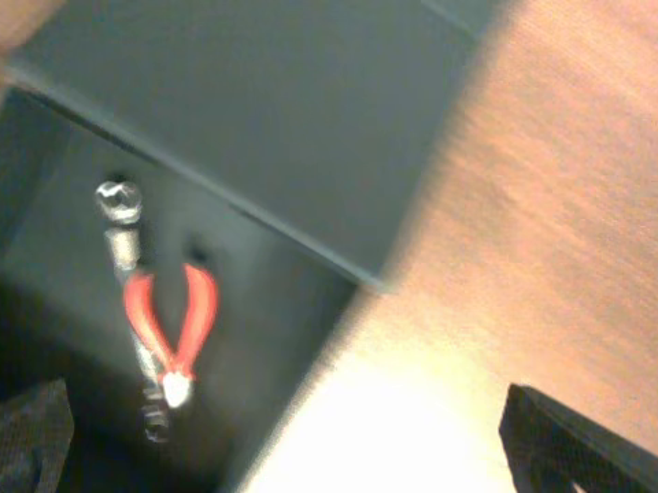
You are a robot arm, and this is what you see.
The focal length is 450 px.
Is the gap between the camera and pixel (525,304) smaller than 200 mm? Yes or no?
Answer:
No
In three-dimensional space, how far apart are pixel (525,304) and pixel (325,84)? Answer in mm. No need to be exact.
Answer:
202 mm
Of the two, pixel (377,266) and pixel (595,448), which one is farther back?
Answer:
Pixel (377,266)
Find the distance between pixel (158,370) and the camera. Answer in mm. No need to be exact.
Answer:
282 mm
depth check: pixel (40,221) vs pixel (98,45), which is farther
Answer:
Pixel (40,221)
